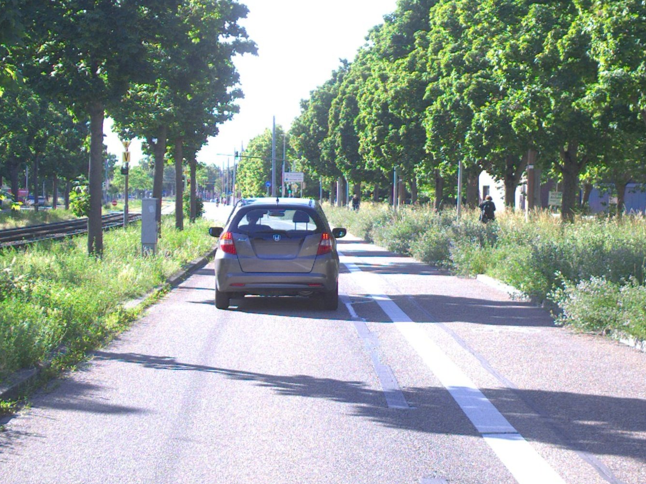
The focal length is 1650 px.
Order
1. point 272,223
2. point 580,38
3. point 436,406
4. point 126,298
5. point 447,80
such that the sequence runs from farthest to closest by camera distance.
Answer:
point 447,80 → point 580,38 → point 272,223 → point 126,298 → point 436,406

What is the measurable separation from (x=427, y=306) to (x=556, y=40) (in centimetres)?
2213

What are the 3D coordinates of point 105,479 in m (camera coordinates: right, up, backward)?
(-1.19, -1.29, -8.99)

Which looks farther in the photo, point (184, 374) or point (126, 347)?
point (126, 347)

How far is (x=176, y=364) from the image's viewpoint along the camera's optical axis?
14892 mm

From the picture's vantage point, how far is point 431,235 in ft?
138

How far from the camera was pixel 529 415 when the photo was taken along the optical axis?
11.8 metres

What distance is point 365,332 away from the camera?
18726mm

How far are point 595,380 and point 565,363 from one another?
150 cm

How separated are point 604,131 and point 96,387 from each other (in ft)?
134

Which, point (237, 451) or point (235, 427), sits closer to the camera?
point (237, 451)

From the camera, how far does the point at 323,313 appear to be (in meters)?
21.4

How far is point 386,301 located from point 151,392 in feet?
38.1

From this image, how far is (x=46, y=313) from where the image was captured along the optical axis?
49.4 feet

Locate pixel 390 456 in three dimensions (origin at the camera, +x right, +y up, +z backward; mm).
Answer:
(404, -1274, -9848)

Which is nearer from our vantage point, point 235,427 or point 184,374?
point 235,427

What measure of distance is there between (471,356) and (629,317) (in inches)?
71.7

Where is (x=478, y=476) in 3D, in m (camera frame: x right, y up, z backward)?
(0.87, -1.29, -9.17)

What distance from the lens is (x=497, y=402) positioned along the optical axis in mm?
12452

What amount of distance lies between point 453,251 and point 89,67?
11746mm

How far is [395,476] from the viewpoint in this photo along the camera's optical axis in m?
9.09

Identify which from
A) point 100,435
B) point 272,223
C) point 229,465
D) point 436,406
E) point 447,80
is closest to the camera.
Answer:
point 229,465

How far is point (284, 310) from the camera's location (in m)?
21.9
